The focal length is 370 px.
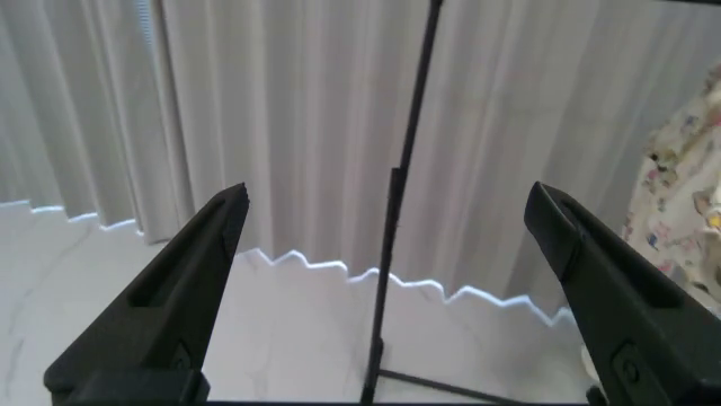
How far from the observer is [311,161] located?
4.876 ft

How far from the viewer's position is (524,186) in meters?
1.337

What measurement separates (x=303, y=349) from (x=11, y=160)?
1722mm

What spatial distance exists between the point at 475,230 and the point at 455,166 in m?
0.290

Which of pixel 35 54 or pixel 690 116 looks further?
pixel 35 54

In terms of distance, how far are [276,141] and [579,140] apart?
1.103 metres

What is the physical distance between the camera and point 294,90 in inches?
53.78

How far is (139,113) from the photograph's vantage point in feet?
4.763

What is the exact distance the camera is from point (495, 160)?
52.56 inches

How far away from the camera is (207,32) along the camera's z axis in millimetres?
1273

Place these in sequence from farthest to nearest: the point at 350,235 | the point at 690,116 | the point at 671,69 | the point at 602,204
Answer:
1. the point at 350,235
2. the point at 602,204
3. the point at 671,69
4. the point at 690,116

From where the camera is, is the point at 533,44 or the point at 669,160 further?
the point at 533,44

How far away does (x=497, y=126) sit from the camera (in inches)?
50.35

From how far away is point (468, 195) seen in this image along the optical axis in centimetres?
141.7

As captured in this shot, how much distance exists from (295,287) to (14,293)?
1.088 m

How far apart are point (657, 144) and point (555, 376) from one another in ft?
2.957

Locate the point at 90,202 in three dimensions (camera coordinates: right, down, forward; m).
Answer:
(-1.340, -0.016, 1.799)

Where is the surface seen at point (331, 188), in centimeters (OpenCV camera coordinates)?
(-11.5, -6.9, 153.6)

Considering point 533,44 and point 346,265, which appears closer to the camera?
point 533,44

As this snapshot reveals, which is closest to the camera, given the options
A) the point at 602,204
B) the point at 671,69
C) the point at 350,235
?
the point at 671,69

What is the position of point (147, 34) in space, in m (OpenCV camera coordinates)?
(-0.780, -0.629, 1.324)

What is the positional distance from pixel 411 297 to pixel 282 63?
41.94 inches

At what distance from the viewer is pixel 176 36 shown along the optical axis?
129.1 centimetres
